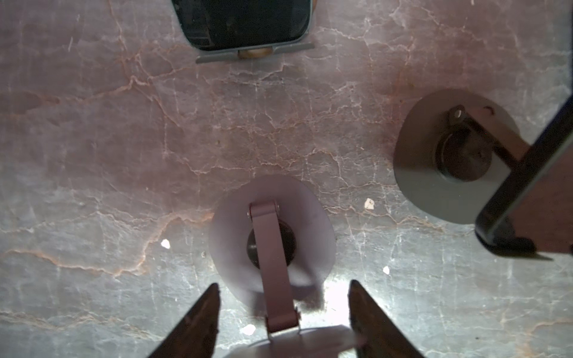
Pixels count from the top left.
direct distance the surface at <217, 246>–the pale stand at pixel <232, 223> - 18 mm
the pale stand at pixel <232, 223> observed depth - 140 mm
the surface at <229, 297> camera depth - 140 mm
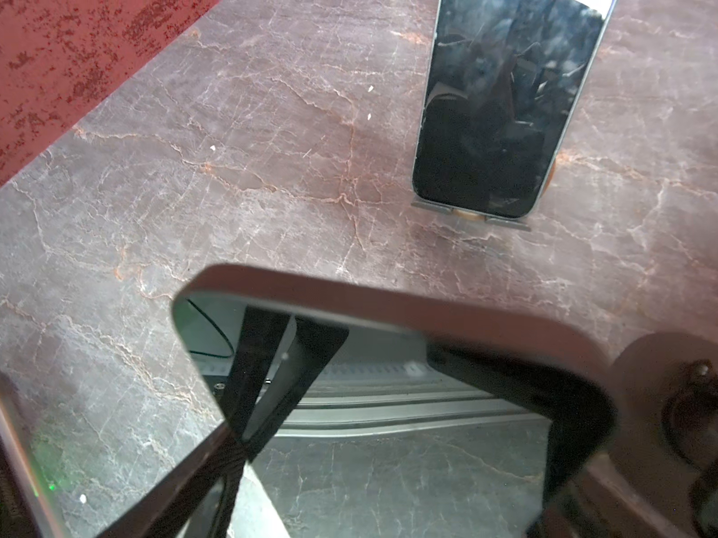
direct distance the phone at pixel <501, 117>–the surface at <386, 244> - 96 mm
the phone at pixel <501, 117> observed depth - 147 mm
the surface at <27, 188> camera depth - 294 mm
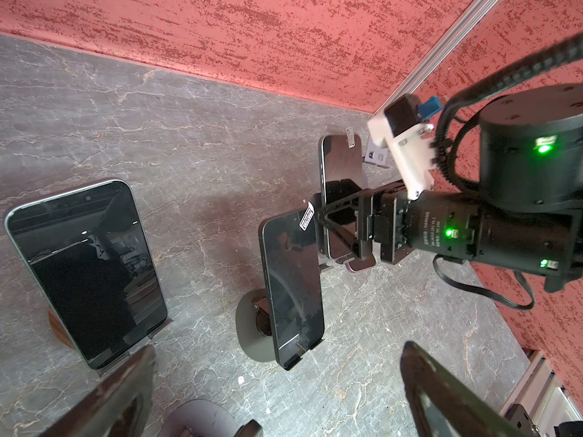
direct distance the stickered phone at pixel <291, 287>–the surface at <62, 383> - 216 mm
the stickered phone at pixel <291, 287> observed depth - 250 mm
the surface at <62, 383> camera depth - 206 mm
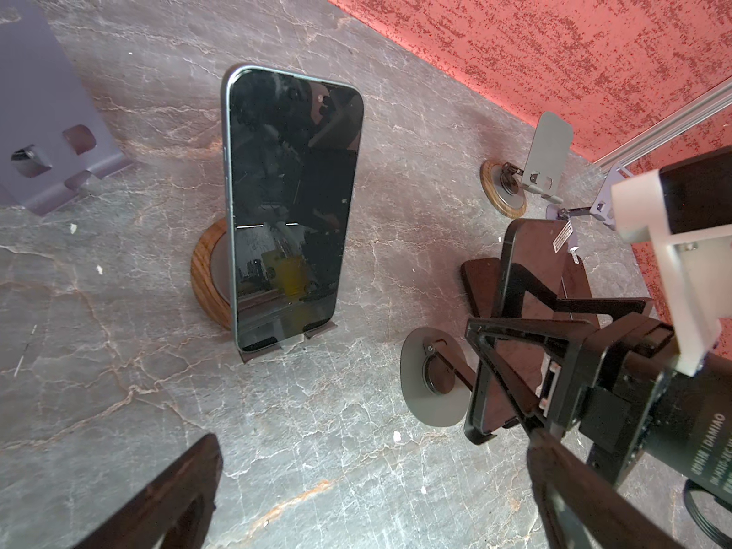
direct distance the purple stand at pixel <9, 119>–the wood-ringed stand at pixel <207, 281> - 118 mm
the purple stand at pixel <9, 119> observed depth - 160 mm
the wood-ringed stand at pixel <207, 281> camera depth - 214 mm
